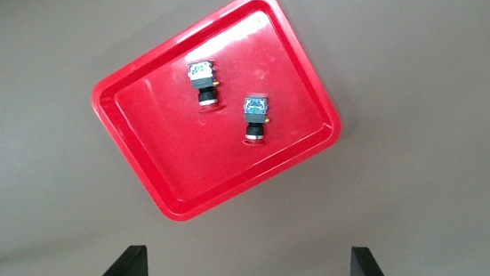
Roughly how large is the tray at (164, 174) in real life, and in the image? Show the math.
Actual span ≈ 33.0 cm
Edges: (127, 160), (308, 58)
Apparent span = √((308 − 127)² + (160 − 58)²) = 208 px
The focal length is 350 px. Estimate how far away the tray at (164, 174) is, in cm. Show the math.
Depth = focal length × actual span ÷ apparent span = 350 × 33.0 ÷ 208 = 55.5 cm
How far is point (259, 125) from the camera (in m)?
0.544
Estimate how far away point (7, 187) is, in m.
0.598
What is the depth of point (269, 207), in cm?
59.2
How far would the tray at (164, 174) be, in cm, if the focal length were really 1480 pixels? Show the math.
Depth = focal length × actual span ÷ apparent span = 1480 × 33.0 ÷ 208 = 234.8 cm
